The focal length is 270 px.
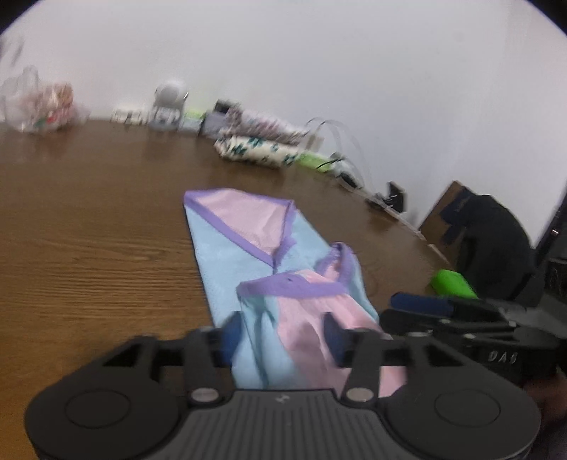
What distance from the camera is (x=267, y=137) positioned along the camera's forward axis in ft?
1.602

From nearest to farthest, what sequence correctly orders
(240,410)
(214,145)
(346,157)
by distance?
(240,410)
(214,145)
(346,157)

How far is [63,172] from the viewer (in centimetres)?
25.7

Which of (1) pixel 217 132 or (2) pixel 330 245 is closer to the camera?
(2) pixel 330 245

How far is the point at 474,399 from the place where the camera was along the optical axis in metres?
0.048

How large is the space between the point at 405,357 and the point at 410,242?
0.479 metres

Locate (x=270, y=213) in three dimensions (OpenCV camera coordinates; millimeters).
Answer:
(-17, -56, 353)

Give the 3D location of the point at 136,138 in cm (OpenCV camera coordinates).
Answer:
(-30.0, -24.0, 44.3)

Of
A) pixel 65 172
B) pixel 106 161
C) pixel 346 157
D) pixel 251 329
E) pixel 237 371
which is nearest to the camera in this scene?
pixel 237 371

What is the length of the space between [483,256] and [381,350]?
85.8cm

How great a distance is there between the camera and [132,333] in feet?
0.489

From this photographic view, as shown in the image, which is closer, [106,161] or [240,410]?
[240,410]

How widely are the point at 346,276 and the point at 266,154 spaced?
1.169 ft

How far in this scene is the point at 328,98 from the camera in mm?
720

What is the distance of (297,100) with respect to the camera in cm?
69.7

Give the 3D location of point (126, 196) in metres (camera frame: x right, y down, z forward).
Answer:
(-0.185, -0.069, 0.268)

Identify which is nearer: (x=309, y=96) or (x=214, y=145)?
(x=214, y=145)

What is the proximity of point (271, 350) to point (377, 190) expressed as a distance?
100.8cm

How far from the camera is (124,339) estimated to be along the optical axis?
0.469 feet

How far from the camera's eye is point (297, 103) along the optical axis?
70.6 cm

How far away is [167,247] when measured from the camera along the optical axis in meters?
0.230

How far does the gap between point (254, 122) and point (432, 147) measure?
915 millimetres

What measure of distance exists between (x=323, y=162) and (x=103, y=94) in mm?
653
